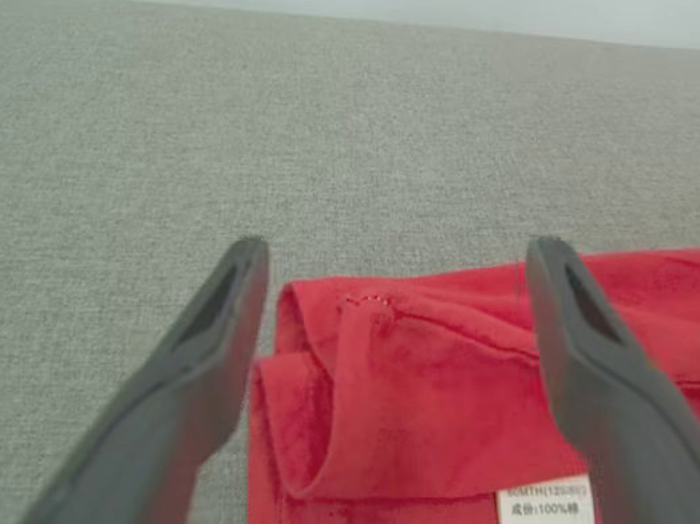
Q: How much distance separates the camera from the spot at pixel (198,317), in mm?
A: From the viewpoint of this photo, the spot at pixel (198,317) is 91mm away.
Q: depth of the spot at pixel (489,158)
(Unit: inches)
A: The range from the camera to the spot at pixel (489,158) is 11.0in.
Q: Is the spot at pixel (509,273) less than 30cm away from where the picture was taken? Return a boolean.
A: true
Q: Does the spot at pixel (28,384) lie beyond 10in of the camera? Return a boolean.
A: false
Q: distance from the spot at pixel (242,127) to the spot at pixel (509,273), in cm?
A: Between the spot at pixel (242,127) and the spot at pixel (509,273), the distance is 13.3cm.
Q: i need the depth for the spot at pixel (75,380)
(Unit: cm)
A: From the viewpoint of this photo, the spot at pixel (75,380) is 19.2cm away.
